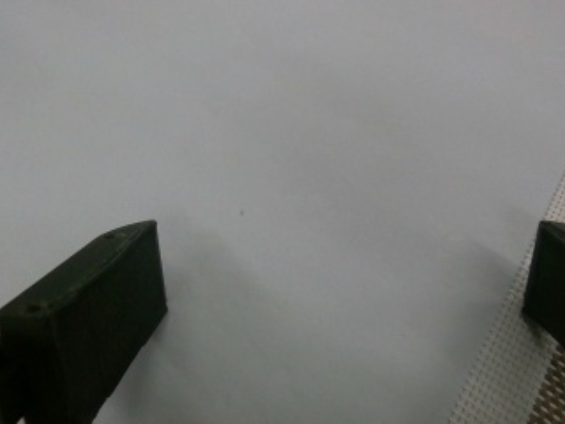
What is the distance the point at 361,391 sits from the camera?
8.7 centimetres

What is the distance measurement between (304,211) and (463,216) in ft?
0.148

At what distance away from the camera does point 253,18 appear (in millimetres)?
146

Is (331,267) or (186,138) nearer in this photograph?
(331,267)

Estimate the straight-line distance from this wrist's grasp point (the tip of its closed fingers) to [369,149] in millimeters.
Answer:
28

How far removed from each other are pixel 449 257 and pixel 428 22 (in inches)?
3.69

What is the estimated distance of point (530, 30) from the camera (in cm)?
13.6

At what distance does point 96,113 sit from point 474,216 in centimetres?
12.1

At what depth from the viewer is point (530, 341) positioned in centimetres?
9.0

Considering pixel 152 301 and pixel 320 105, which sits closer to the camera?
pixel 152 301

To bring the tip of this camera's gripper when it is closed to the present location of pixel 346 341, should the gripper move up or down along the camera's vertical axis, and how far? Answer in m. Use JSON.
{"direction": "down", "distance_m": 0.025}

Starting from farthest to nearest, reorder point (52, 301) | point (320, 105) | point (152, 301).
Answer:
point (320, 105), point (152, 301), point (52, 301)

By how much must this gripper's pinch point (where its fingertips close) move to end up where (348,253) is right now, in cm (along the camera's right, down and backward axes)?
(0.0, 0.5, 0.9)

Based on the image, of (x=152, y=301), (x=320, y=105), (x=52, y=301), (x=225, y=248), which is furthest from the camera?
(x=320, y=105)

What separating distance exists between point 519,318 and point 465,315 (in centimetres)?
1.4

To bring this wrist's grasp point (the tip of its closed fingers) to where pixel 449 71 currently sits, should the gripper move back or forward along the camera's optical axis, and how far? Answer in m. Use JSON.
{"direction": "forward", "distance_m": 0.018}

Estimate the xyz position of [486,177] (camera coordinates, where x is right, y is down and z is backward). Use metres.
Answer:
(0.061, -0.010, -0.110)

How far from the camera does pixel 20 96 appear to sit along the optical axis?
13.3 centimetres

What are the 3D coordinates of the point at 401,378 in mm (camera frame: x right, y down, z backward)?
(28, 39, -88)

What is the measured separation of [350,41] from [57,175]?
10.6 cm

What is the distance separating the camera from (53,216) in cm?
11.2

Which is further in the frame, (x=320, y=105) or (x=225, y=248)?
(x=320, y=105)

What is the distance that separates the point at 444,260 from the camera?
0.327 feet

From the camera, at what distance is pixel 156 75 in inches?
5.31

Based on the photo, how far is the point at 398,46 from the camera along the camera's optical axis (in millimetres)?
136

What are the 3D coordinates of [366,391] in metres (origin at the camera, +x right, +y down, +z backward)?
(0.019, 0.041, -0.087)
